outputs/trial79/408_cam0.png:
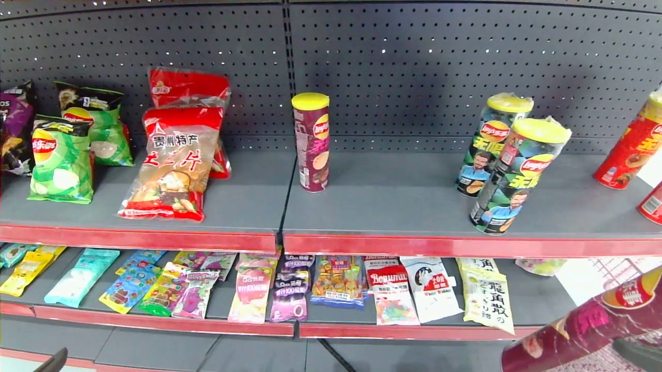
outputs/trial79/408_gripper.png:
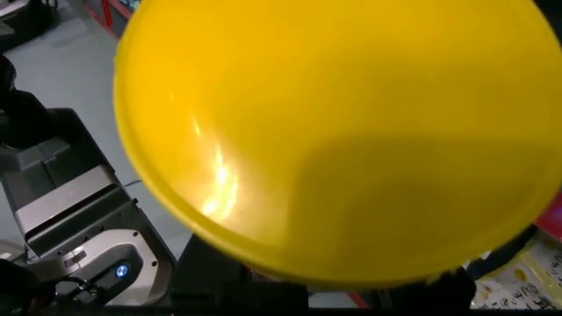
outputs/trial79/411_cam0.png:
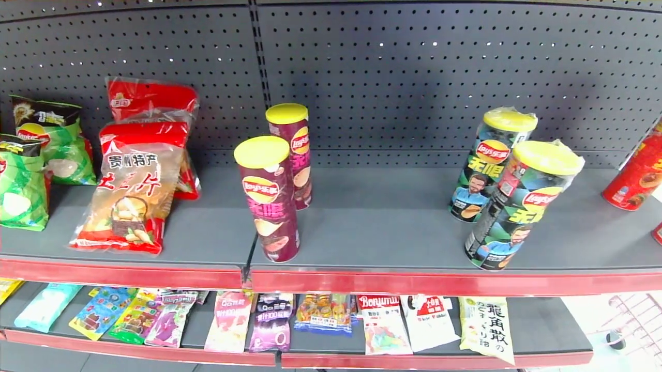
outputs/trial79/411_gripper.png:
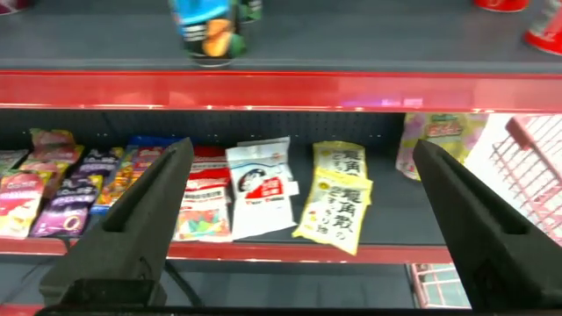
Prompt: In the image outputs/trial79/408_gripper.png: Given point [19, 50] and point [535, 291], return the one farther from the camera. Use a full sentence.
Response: Depth comparison of point [19, 50] and point [535, 291]: the farther is point [19, 50].

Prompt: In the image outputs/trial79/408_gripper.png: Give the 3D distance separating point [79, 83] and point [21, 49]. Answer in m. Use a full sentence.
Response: Between point [79, 83] and point [21, 49], the distance is 0.70 m.

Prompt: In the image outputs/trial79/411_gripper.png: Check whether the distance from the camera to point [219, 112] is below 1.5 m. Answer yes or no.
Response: Yes.

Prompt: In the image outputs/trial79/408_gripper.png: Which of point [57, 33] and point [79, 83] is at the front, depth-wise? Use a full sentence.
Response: Of point [57, 33] and point [79, 83], the one in front from the camera's view is point [79, 83].

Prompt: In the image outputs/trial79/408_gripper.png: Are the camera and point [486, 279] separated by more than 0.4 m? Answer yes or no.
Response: Yes.

